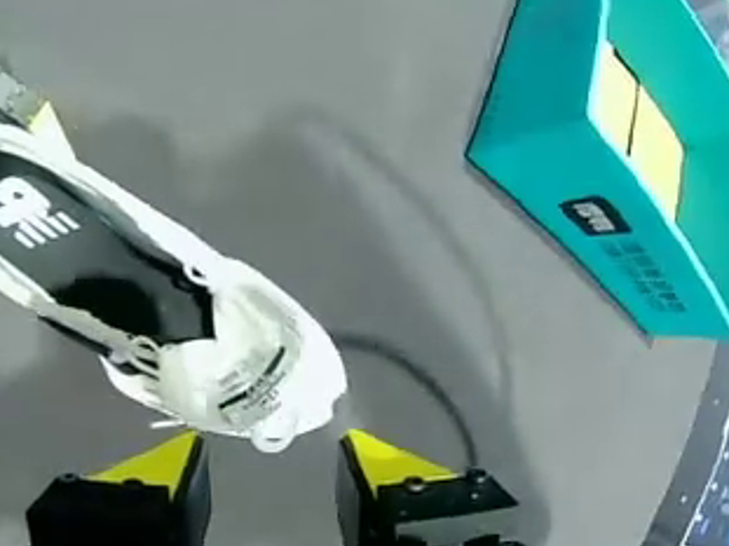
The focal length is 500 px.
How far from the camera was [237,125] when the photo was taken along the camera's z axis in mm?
335

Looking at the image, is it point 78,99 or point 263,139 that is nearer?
point 78,99

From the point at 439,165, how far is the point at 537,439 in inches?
11.53

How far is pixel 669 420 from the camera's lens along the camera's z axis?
24.25 inches

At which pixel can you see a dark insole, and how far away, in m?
(38,219), 0.237 m

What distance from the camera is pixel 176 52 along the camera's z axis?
313 mm

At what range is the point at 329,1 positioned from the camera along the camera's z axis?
1.209ft

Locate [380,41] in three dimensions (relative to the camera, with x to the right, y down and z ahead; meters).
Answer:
(0.020, -0.195, 0.390)

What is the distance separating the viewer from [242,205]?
33.6 centimetres

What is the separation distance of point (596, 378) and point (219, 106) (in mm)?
479

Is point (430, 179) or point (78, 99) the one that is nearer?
point (78, 99)

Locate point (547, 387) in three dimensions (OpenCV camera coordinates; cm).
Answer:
(19.0, 11.6, 47.7)

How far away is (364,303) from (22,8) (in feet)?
1.13

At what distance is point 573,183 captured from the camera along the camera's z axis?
1.241 feet

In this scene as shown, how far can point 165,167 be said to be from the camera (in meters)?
0.31

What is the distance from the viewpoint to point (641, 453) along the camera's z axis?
580mm

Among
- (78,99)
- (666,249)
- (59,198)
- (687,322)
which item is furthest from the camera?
(687,322)

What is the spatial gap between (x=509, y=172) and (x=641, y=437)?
17.00 inches

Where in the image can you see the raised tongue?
(256, 394)
